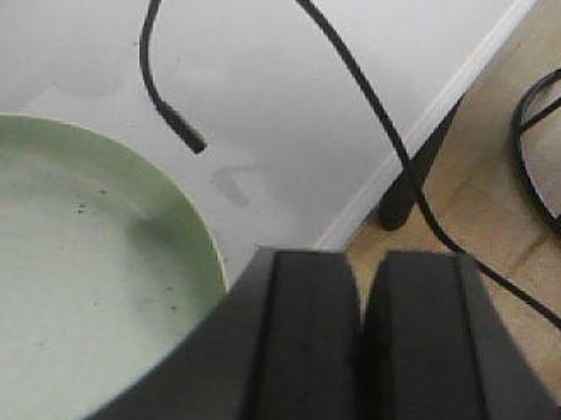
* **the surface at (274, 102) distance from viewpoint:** 16.7 in.
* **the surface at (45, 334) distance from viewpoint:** 13.5 in.
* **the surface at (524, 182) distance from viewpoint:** 55.3 in.
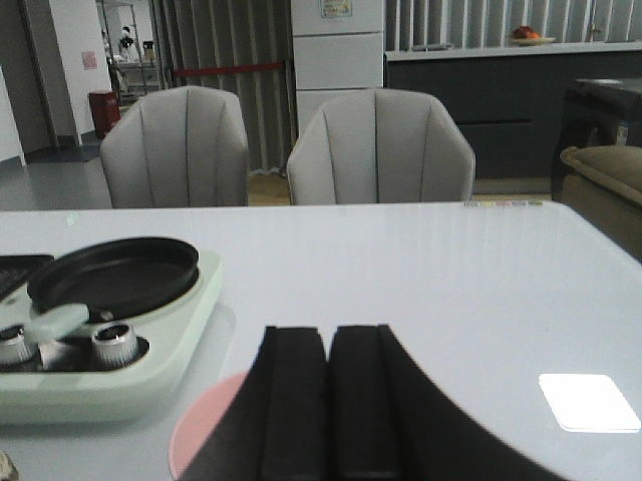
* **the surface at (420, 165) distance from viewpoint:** 51.1 in.
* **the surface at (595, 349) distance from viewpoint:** 19.1 in.
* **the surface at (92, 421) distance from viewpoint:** 15.4 in.
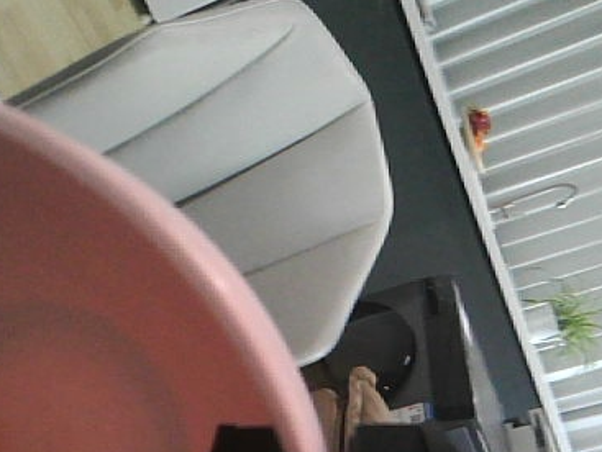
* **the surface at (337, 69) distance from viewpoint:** 41.2 in.
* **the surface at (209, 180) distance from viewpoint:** 41.6 in.
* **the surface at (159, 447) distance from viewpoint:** 6.0 in.
